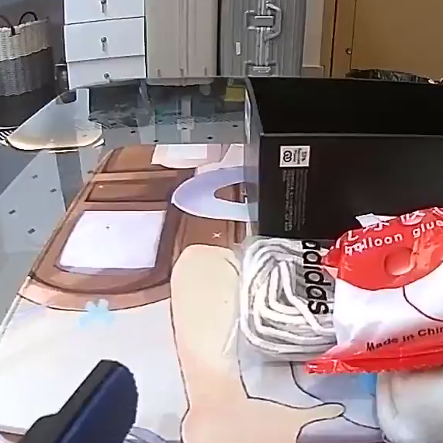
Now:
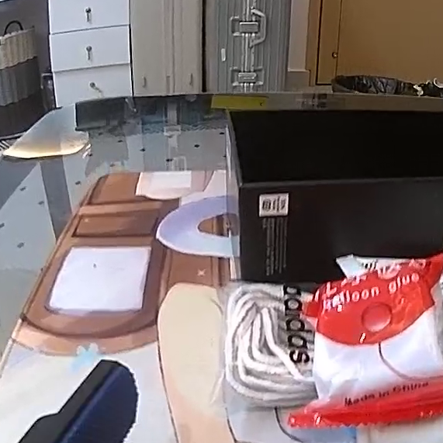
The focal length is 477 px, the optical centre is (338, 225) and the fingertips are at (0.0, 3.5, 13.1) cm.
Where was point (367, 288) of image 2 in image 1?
[390, 235]
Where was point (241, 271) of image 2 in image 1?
[258, 229]
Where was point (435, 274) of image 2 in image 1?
out of view
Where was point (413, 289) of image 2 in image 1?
[438, 234]
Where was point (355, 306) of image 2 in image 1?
[378, 251]
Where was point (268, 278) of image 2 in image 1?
[286, 234]
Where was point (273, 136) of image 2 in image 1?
[294, 96]
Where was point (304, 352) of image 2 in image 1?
[323, 303]
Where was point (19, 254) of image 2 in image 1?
[29, 239]
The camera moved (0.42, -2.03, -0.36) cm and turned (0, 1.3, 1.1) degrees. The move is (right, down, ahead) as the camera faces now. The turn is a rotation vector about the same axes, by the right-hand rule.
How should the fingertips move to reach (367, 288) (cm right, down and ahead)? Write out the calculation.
Match in image 1: (390, 235)
Lens distortion: small
With the camera's turn undone = (390, 235) rotated by (0, -1.3, -1.1) degrees = (379, 234)
Disparity in y = 234 - 288 = -54 px
Pixels from centre = 234 - 225 = 9 px
Depth = (focal length * move down - pixels from centre * move ahead) / disparity = (477 * (-2.03) - 9 * (-0.36)) / (-54) = (-968.31 - (-3.24)) / (-54) = -965.07 / (-54) = 17.9 cm
Right of the camera = (x - centre x) * depth / focal length = (367 - 338) * 17.9 / 477 = 1.1 cm
Down from the camera = (y - centre y) * depth / focal length = (288 - 225) * 17.9 / 477 = 2.4 cm
Offset = (right, down, depth) - fingertips = (1.1, 2.4, 17.9) - (0.0, 3.5, 13.1) = (1.1, -1.1, 4.8) cm
Is that point where the fingertips would close? no
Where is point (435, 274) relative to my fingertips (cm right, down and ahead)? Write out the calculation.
Match in image 1: out of view, so can't triangulate
Estimated depth: about 18.3 cm
Right of the camera = (x - centre x) * depth / focal length = (435 - 338) * 18.3 / 477 = 3.7 cm
Down from the camera = (y - centre y) * depth / focal length = (274 - 225) * 18.3 / 477 = 1.9 cm
Offset = (right, down, depth) - fingertips = (3.7, 1.9, 18.3) - (0.0, 3.5, 13.1) = (3.7, -1.6, 5.2) cm
Is that point where the fingertips would close? no
